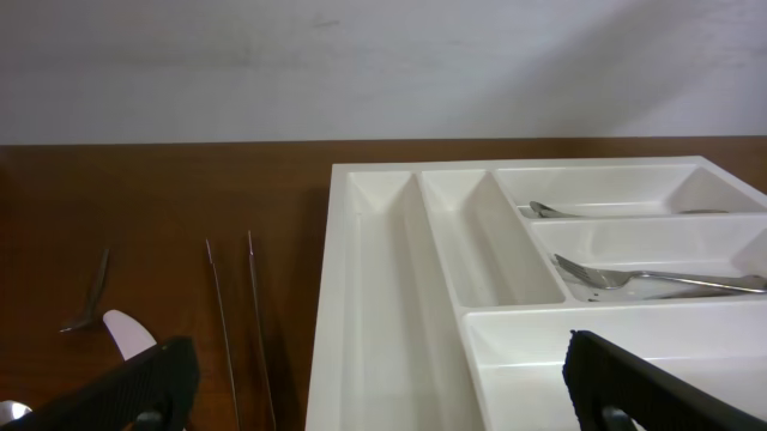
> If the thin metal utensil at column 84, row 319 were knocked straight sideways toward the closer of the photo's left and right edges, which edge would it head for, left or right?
left
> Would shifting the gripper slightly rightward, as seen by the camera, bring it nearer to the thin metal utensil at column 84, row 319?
no
